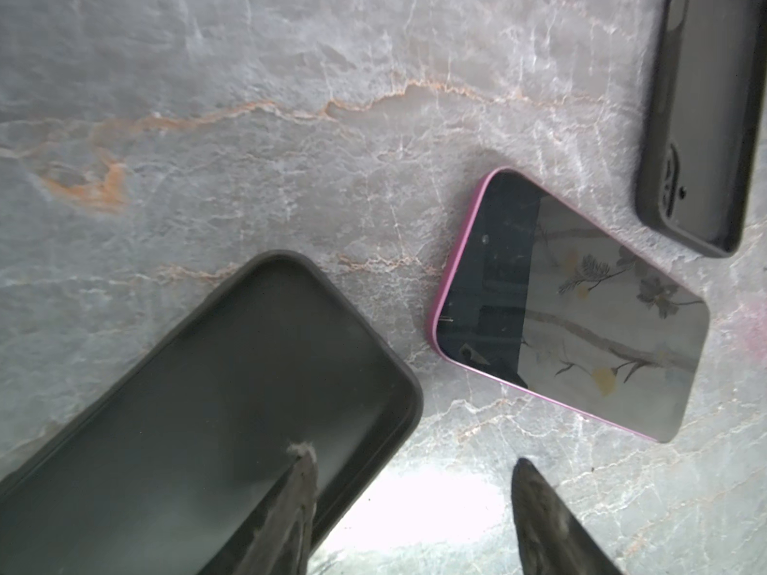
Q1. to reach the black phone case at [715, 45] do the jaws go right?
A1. Yes.

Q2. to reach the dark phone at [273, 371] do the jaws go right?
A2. No.

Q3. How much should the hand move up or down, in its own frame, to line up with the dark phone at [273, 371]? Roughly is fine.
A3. The dark phone at [273, 371] is 2 centimetres up.

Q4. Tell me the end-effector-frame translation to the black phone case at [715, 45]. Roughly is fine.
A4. Move 16 centimetres right, 12 centimetres up and 14 centimetres forward.

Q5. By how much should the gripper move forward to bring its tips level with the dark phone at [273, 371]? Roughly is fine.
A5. Something like 2 centimetres.

